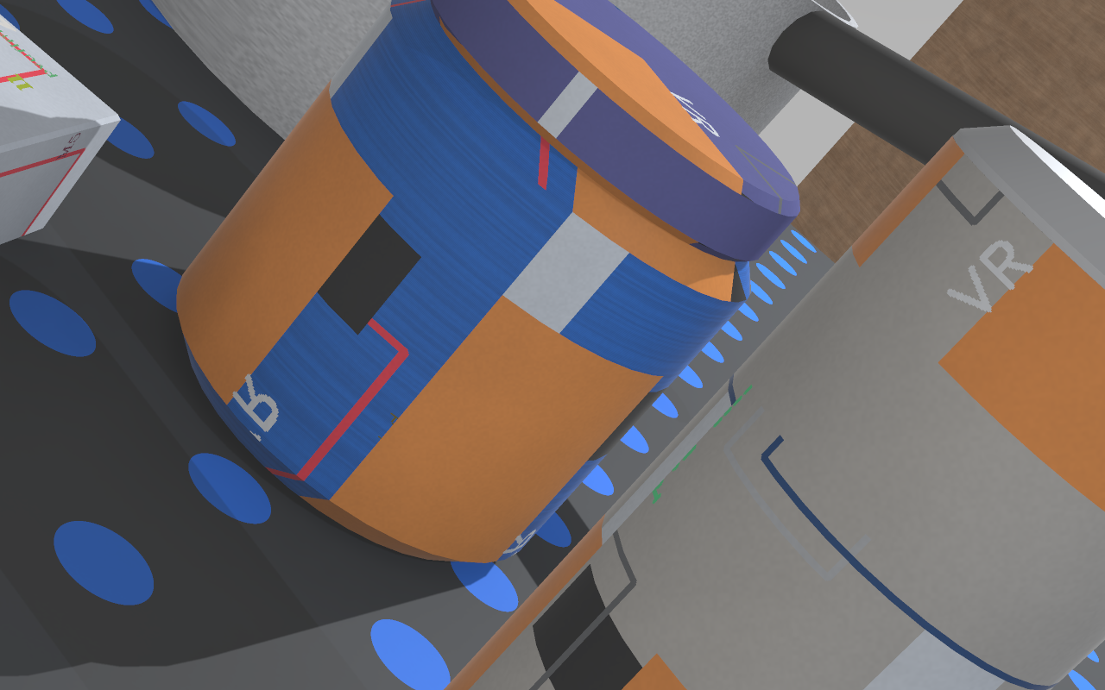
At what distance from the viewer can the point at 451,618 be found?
1.013 ft

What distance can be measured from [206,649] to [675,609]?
0.299ft

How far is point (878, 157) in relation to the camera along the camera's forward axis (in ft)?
18.18

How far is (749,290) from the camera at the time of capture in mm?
319

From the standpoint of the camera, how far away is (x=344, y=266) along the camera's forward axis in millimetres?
290

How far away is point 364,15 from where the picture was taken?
43.7cm

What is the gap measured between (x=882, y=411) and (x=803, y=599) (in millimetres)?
22

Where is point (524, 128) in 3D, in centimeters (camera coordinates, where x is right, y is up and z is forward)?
(-0.5, 3.6, 28.0)

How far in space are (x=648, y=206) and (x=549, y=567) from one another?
0.10 metres

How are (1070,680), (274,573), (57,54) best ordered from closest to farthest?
(274,573) → (57,54) → (1070,680)

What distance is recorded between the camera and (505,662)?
208 millimetres

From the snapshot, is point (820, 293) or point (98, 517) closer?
point (820, 293)

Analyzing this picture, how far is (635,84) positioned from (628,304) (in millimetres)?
38

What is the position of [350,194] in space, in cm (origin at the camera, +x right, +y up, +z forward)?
(-3.5, 2.6, 29.0)

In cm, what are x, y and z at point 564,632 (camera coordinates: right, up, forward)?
(0.1, -3.5, 20.1)

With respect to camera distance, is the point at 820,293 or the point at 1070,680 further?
the point at 1070,680

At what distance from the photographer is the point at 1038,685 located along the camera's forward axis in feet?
0.62

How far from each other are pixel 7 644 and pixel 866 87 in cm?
29.5

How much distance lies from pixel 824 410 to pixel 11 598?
0.12 meters

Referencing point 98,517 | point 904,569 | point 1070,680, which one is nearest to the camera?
point 904,569

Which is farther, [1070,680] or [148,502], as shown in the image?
[1070,680]

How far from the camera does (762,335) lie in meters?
0.64

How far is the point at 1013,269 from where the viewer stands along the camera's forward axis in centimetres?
17.3
